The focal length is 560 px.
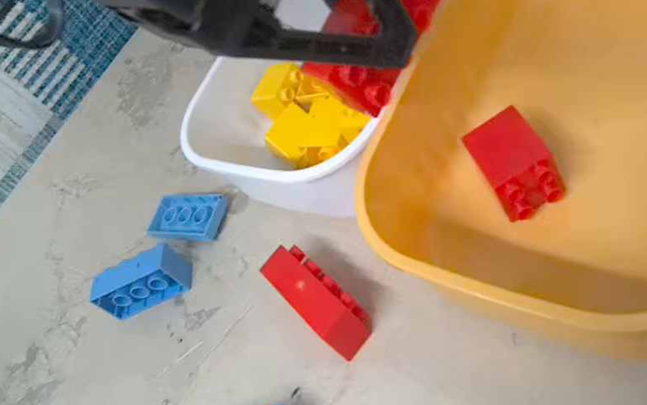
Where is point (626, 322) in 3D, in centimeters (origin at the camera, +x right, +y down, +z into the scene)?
(10.0, 3.6, 18.9)

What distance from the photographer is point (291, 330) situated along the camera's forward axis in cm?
33.8

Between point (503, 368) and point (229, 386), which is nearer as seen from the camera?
point (503, 368)

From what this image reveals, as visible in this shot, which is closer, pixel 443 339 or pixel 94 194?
pixel 443 339

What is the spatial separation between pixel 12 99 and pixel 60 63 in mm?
69

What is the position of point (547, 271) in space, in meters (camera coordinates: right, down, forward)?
(0.109, 0.030, 0.277)

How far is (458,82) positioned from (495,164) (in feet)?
0.208

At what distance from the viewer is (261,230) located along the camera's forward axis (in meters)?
0.392

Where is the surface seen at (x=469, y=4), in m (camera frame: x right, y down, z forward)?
(0.086, -0.109, 0.323)

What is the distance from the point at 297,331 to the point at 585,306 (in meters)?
0.157

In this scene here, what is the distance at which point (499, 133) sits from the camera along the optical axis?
289 mm

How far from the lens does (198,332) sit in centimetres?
37.4

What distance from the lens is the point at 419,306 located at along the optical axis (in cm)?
30.4

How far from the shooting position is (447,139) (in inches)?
12.71

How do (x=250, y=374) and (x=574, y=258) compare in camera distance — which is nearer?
(x=574, y=258)

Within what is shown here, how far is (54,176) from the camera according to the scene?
1.923 feet

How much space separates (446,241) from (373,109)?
0.082 meters

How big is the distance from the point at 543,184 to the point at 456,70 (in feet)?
0.269

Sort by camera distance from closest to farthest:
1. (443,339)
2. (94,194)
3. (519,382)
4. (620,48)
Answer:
(519,382) → (443,339) → (620,48) → (94,194)

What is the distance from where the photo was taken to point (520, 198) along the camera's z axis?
0.280 m

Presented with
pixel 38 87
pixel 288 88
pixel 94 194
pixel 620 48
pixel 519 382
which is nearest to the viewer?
pixel 519 382

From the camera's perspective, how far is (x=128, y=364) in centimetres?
39.1

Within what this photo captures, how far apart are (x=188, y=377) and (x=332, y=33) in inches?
9.55
